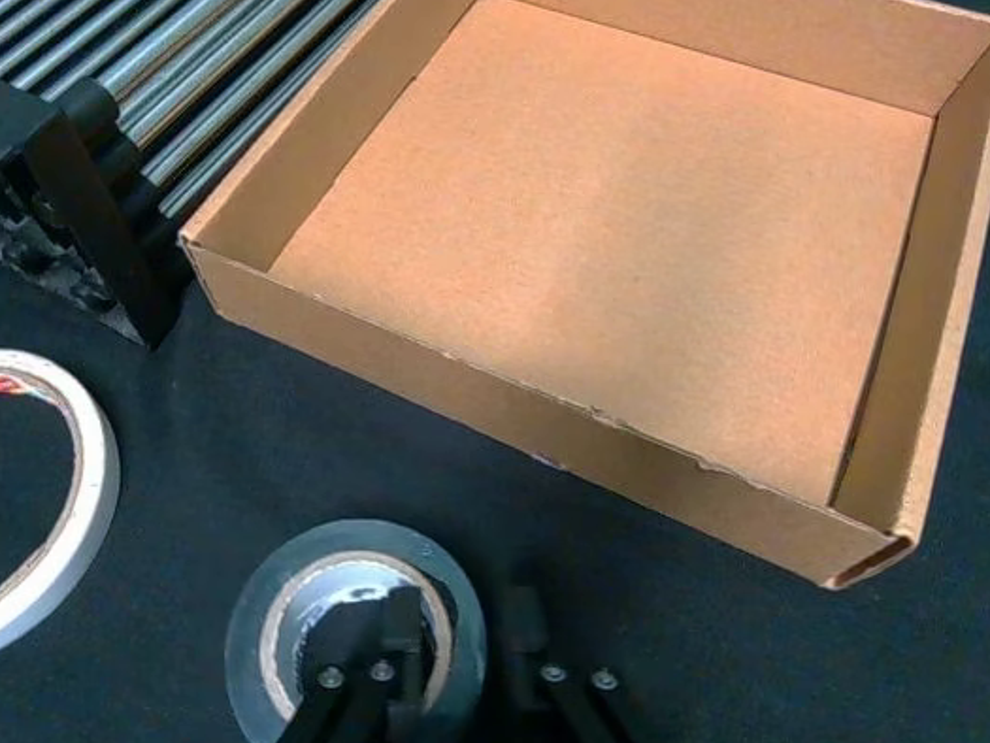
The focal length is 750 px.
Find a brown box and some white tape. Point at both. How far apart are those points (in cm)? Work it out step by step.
Brown box: at (545, 423), depth ≈ 19.3 cm
White tape: at (95, 487), depth ≈ 20.4 cm
Difference in the image plane ≈ 12.4 cm
Depth difference = 20.4 - 19.3 = 1.1 cm
Distance = √(difference in the image plane² + depth difference²) = √(12.4² + 1.1²) = 12.4 cm
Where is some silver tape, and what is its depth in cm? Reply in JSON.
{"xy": [268, 613], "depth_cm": 18.3}
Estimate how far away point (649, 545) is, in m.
0.200
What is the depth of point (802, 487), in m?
0.206
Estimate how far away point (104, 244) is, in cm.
19.8
